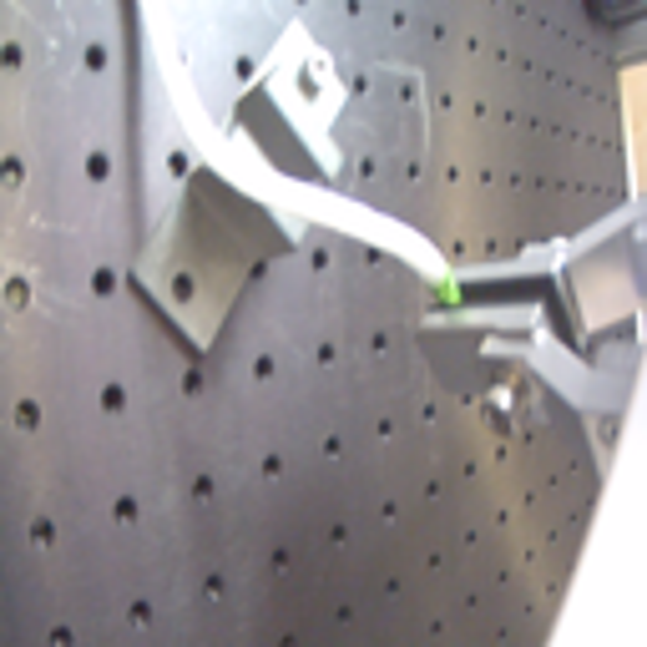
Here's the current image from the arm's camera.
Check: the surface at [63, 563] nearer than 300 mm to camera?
Yes.
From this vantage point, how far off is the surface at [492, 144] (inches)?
Around 9.6 in.
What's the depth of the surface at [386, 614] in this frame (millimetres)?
Around 203 mm.
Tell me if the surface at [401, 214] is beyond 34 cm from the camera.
No.
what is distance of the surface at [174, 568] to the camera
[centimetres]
Around 15.1 cm.
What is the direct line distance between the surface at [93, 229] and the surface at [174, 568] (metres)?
Around 0.079 m.
